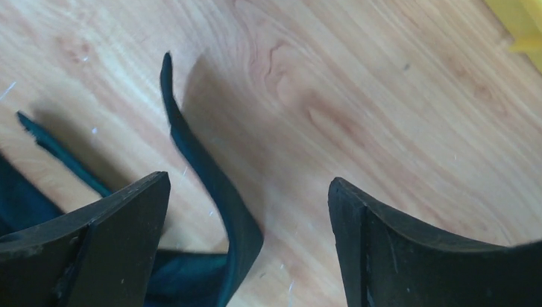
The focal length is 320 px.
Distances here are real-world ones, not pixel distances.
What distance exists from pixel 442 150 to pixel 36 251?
0.225 meters

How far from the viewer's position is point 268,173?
0.229 metres

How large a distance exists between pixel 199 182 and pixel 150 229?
0.111 meters

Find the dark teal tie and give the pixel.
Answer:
(203, 166)

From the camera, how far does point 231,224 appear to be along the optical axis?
0.209 metres

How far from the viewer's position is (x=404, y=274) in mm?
72

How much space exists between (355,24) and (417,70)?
0.160ft

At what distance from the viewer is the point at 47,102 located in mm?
224

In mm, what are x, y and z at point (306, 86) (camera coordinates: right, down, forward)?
(23, -44, 211)

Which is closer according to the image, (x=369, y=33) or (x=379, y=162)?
(x=369, y=33)

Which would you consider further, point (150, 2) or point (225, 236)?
point (225, 236)

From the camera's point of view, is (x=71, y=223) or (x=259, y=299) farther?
(x=259, y=299)

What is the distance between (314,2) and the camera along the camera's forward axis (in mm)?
196

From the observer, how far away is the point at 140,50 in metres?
0.210

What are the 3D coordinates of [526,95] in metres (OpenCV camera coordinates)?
(0.161, -0.037, 0.205)

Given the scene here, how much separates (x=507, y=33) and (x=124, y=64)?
0.246 meters

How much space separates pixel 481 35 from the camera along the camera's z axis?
0.645 feet

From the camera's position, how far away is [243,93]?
0.215 m
